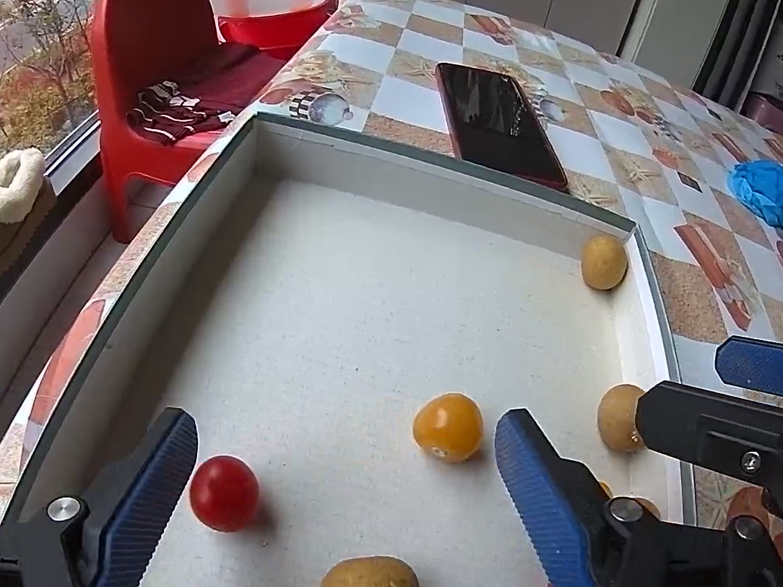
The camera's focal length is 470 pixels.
the white tray/the black phone closer to camera	the white tray
object width the round yellow-orange fruit near x=447, y=426	0.023 meters
real distance the white tray near x=334, y=279 to the round yellow-orange fruit near x=447, y=426	0.084 meters
